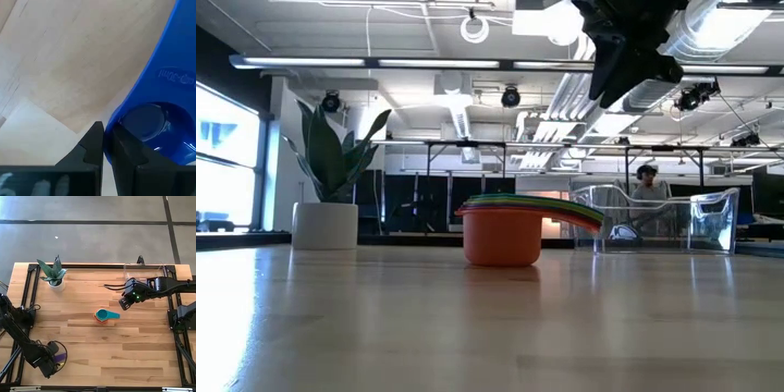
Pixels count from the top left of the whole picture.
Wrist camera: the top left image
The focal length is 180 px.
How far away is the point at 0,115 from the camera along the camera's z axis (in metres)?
0.12

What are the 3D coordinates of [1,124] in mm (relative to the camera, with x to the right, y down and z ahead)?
(-69, 19, 123)

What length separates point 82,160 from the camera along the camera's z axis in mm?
60

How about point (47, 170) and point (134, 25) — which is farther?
point (134, 25)

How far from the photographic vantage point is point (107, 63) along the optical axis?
0.343ft

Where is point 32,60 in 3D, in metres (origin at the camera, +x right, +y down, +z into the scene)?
(-0.039, -0.023, 0.104)

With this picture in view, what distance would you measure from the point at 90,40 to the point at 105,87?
1.18 inches

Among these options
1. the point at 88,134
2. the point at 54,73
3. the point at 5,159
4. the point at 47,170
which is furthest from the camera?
the point at 5,159

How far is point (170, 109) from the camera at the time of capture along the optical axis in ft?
0.35

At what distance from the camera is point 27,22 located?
95 millimetres

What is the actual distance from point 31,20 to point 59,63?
1.07 inches

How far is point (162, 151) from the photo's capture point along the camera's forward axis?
0.367 feet

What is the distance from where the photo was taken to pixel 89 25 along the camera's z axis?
9.6 centimetres

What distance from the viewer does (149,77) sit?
0.09 metres

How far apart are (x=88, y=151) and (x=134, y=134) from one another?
0.174ft

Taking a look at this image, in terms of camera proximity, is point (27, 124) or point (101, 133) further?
point (27, 124)

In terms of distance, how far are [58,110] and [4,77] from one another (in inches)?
1.57

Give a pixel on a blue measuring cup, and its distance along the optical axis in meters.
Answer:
(171, 86), 0.095 meters
